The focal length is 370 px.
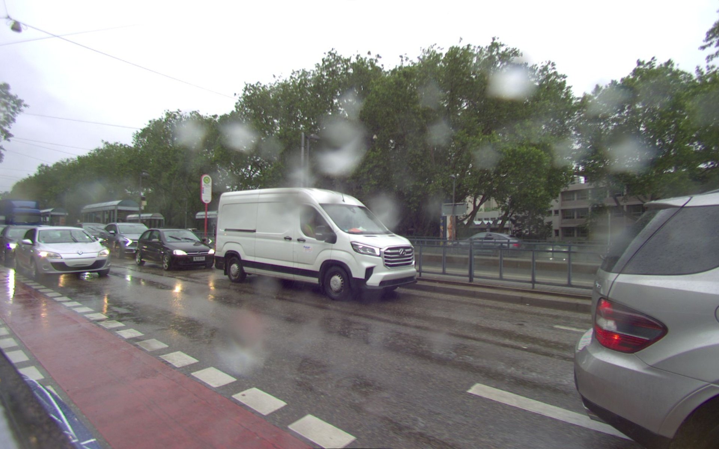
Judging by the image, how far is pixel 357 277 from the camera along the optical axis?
7256mm

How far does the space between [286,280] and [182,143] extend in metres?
51.3

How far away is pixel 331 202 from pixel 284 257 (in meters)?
1.64

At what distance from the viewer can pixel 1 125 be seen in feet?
111

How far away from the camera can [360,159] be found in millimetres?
36988

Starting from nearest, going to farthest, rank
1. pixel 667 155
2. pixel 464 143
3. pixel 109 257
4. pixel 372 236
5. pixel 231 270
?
1. pixel 372 236
2. pixel 231 270
3. pixel 109 257
4. pixel 464 143
5. pixel 667 155

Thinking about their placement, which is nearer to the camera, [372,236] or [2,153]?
[372,236]

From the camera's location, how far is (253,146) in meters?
46.0

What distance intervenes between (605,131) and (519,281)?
43008 mm

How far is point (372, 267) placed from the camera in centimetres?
728

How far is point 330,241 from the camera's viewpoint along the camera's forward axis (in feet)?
25.7

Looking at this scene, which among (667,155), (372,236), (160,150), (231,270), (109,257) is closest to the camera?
(372,236)

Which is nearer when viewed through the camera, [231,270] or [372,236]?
[372,236]

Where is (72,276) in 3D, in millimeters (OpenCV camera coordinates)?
(-8104, 1489, 10762)

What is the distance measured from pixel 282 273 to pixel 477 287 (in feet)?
14.8

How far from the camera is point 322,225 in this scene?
895 centimetres

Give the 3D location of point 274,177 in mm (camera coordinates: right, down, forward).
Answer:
(-8986, -5059, 42440)

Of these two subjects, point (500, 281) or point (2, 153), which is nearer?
point (500, 281)

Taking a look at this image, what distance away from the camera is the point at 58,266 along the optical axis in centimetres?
994

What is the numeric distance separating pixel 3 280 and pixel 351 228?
31.7ft

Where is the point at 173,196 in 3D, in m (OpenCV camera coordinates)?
(-31.54, -4.52, 65.36)

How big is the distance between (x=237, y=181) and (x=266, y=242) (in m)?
47.7

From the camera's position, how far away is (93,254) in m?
10.5
